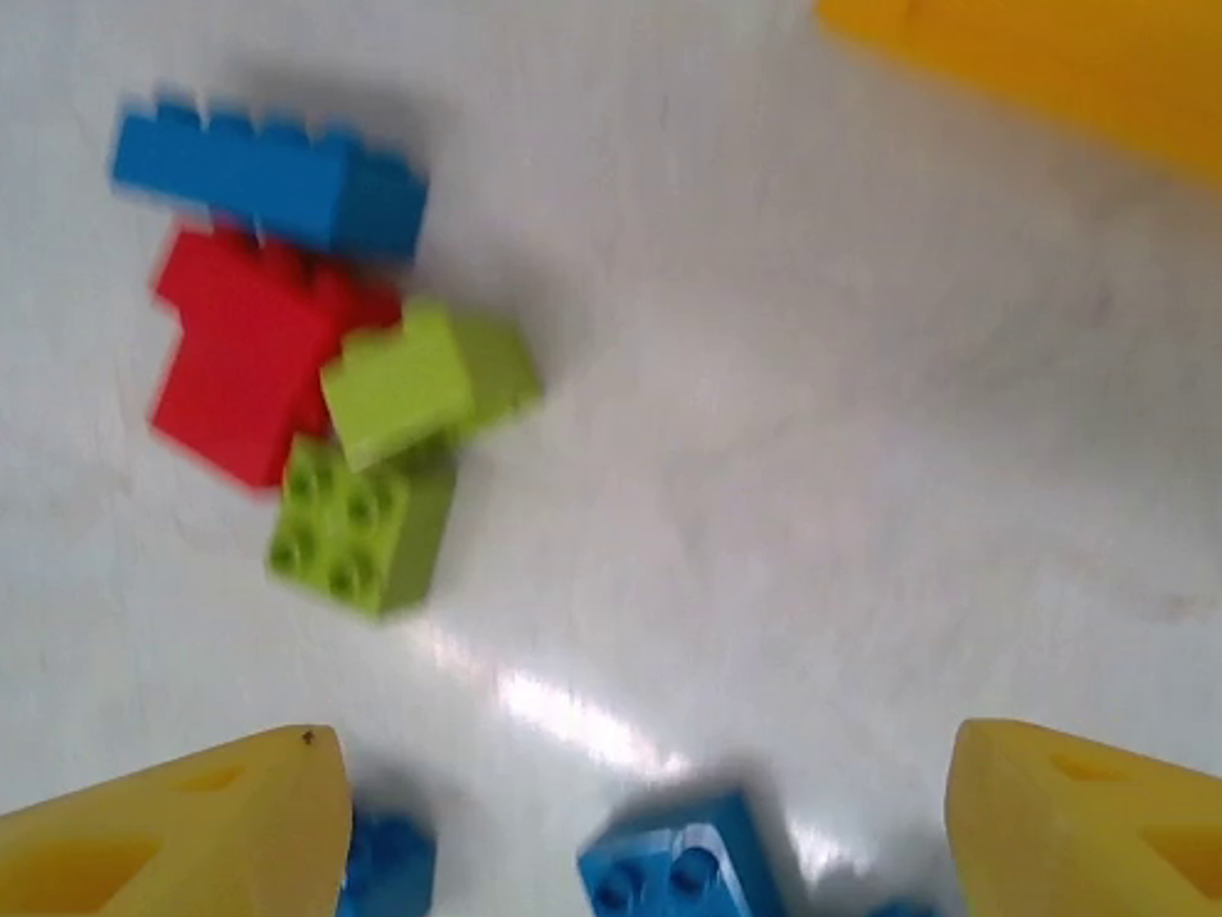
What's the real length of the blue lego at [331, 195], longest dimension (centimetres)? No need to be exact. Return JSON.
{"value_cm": 7}
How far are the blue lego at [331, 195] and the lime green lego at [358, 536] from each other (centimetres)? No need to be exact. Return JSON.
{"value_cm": 7}
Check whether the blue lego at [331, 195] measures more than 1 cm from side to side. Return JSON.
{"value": true}
